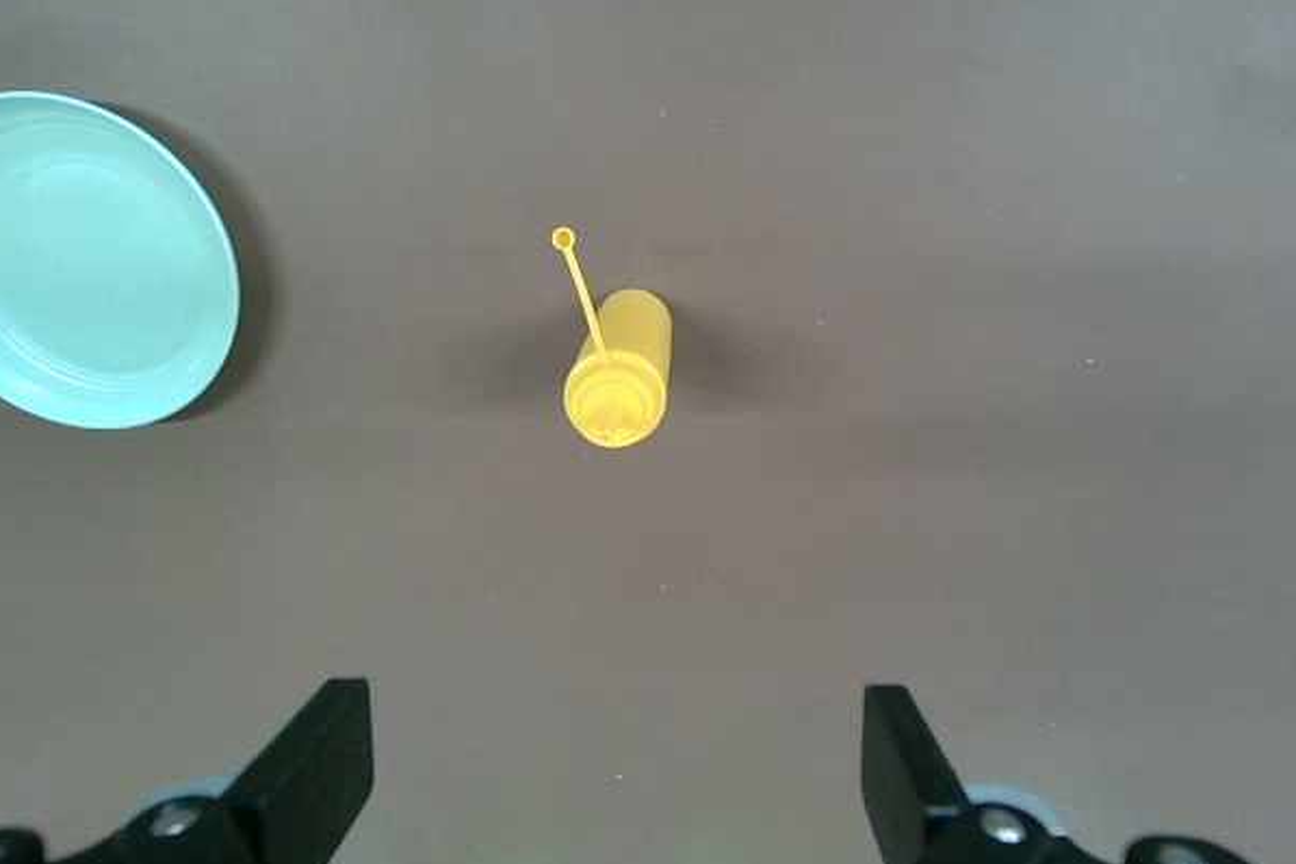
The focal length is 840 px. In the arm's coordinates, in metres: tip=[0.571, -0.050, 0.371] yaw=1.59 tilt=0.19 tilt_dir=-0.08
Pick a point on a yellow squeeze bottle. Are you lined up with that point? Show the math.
Yellow squeeze bottle: pixel (618, 377)
Where the gripper would land: (659, 376)
Error right in the image: about -0.017 m
Error up in the image: about 0.003 m
Image right, in the arm's axes = (cos(yaw), sin(yaw)) = (cos(1.59), sin(1.59)) = (-0.019, 1.000)
Image up, in the arm's axes = (-sin(yaw), cos(yaw)) = (-1.000, -0.019)
Move = error right * image right + error up * image up = -0.017 * (-0.019, 1.000) + 0.003 * (-1.000, -0.019) = (-0.003, -0.017) m
New position = tip + move = (0.571, -0.050) + (-0.003, -0.017) = (0.568, -0.067) m
Length of the move = sqrt((-0.003)^2 + (-0.017)^2) = 0.017 m
Lined up (within 0.02 m)? 0.017 < 0.02, so yes
